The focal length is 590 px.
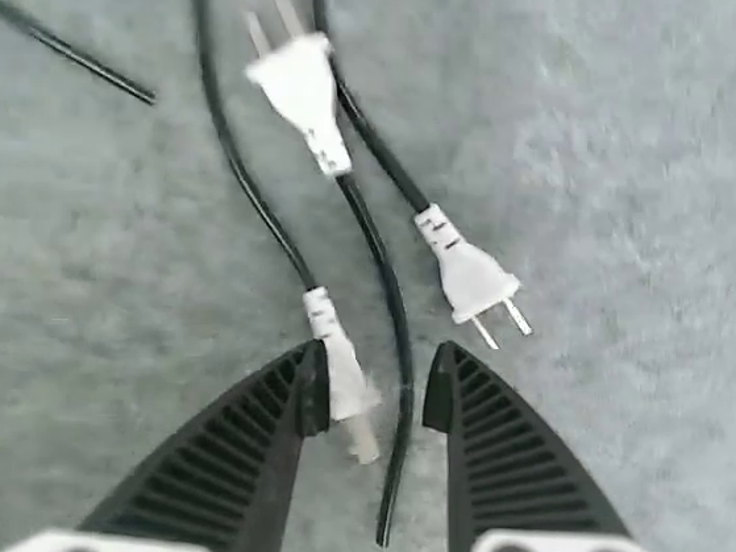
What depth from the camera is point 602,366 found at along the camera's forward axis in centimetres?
23.0

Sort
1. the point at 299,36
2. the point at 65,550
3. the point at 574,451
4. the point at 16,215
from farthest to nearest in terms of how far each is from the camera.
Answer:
the point at 574,451
the point at 299,36
the point at 16,215
the point at 65,550

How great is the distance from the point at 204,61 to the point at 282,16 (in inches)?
1.16

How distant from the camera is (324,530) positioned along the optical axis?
19.4 centimetres

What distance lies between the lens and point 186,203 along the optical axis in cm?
17.8

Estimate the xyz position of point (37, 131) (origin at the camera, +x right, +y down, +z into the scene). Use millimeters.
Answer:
(-91, -40, 165)

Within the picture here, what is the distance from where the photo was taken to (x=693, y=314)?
0.25m

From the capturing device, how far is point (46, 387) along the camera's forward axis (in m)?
0.17

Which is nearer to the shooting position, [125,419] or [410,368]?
[125,419]

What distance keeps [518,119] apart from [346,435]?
0.419ft

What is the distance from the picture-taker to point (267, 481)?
3.68 inches

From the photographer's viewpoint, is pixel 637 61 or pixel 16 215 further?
pixel 637 61

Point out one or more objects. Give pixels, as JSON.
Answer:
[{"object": "black cord", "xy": [399, 345]}]

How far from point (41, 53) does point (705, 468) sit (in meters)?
0.28

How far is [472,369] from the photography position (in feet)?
0.41

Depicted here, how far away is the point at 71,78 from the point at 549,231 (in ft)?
0.54

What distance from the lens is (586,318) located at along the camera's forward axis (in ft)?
0.75

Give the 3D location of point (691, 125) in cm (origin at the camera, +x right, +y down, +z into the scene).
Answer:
(13.4, -6.2, 24.4)
